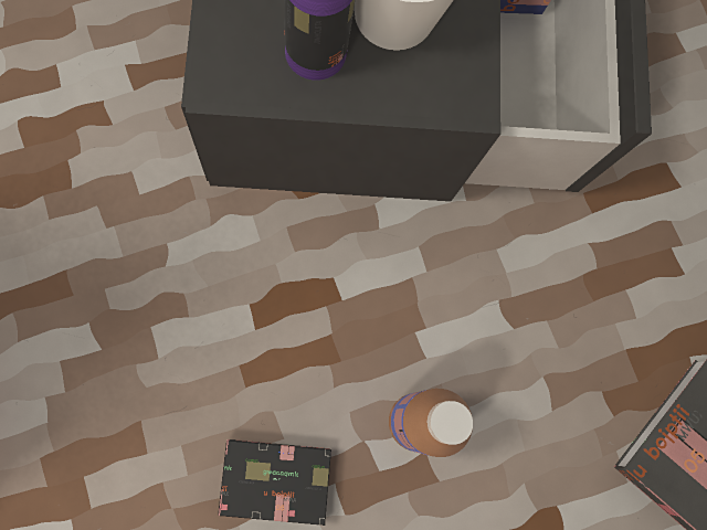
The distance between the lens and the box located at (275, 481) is 58.8 cm.
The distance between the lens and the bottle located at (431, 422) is 50.1 cm.
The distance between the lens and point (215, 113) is 50.9 cm.
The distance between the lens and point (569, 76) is 67.1 cm.
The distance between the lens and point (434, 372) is 64.7 cm.
